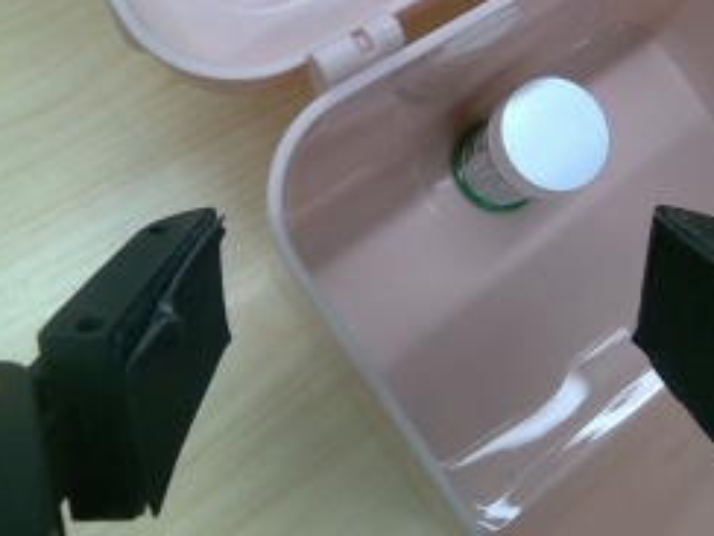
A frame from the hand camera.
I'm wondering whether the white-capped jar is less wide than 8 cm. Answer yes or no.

yes

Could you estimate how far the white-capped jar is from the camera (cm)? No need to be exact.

~21 cm

